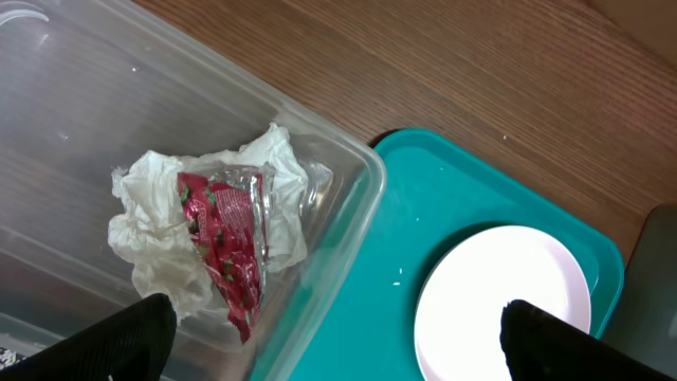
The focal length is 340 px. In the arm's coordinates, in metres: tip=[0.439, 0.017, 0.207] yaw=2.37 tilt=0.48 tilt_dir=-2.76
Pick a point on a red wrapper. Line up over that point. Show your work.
Red wrapper: at (226, 194)
Going straight down, the gripper lands at: (291, 229)
Gap right in the image ~ -0.046 m
Gap up in the image ~ 0.028 m
Image right, in the arm's axes = (cos(yaw), sin(yaw)) = (cos(2.37), sin(2.37)) = (-0.717, 0.697)
Image up, in the arm's axes = (-sin(yaw), cos(yaw)) = (-0.697, -0.717)
Move = gap right * image right + gap up * image up = -0.046 * (-0.717, 0.697) + 0.028 * (-0.697, -0.717) = (0.013, -0.052) m
New position = tip + move = (0.439, 0.017) + (0.013, -0.052) = (0.452, -0.035) m
Distance to move = sqrt(0.013**2 + (-0.052)**2) = 0.054 m
Lined up before the move (within 0.02 m)? 0.054 >= 0.02, so no
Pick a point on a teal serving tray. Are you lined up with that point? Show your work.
Teal serving tray: at (450, 197)
Going straight down, the gripper lands at: (291, 229)
Gap right in the image ~ 0.152 m
Gap up in the image ~ 0.023 m
Image right, in the arm's axes = (cos(yaw), sin(yaw)) = (cos(2.37), sin(2.37)) = (-0.717, 0.697)
Image up, in the arm's axes = (-sin(yaw), cos(yaw)) = (-0.697, -0.717)
Move = gap right * image right + gap up * image up = 0.152 * (-0.717, 0.697) + 0.023 * (-0.697, -0.717) = (-0.125, 0.089) m
New position = tip + move = (0.439, 0.017) + (-0.125, 0.089) = (0.314, 0.106) m
Distance to move = sqrt((-0.125)**2 + 0.089**2) = 0.153 m
Lined up (within 0.02 m)? 0.153 >= 0.02, so no
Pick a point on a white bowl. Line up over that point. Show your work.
White bowl: at (511, 264)
Going straight down, the gripper lands at: (291, 229)
Gap right in the image ~ 0.217 m
Gap up in the image ~ -0.042 m
Image right, in the arm's axes = (cos(yaw), sin(yaw)) = (cos(2.37), sin(2.37)) = (-0.717, 0.697)
Image up, in the arm's axes = (-sin(yaw), cos(yaw)) = (-0.697, -0.717)
Move = gap right * image right + gap up * image up = 0.217 * (-0.717, 0.697) + (-0.042) * (-0.697, -0.717) = (-0.126, 0.181) m
New position = tip + move = (0.439, 0.017) + (-0.126, 0.181) = (0.313, 0.198) m
Distance to move = sqrt((-0.126)**2 + 0.181**2) = 0.221 m
Lined up before the move (within 0.02 m)? 0.221 >= 0.02, so no
